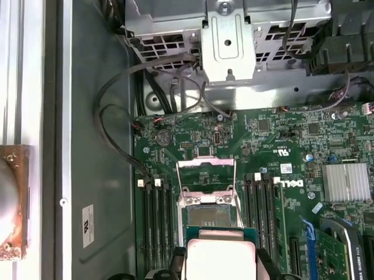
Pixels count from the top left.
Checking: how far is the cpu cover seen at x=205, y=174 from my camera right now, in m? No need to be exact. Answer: 0.28 m.
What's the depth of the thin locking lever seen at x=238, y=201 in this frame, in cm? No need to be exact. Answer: 27 cm.
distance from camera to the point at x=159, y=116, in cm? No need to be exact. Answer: 29 cm.
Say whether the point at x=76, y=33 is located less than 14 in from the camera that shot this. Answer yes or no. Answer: Yes.
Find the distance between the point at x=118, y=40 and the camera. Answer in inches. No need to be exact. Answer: 11 in.
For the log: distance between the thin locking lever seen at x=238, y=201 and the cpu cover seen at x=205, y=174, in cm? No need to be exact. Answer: 5 cm.
